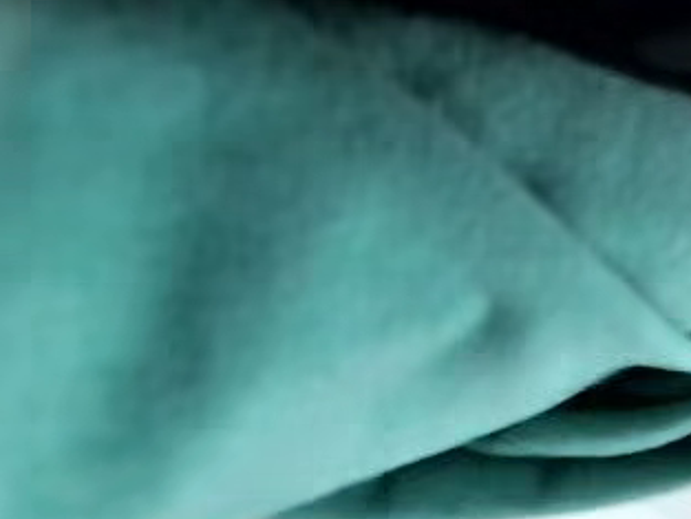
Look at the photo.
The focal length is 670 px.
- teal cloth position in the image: <193, 292>
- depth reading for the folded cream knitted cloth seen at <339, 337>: not in frame
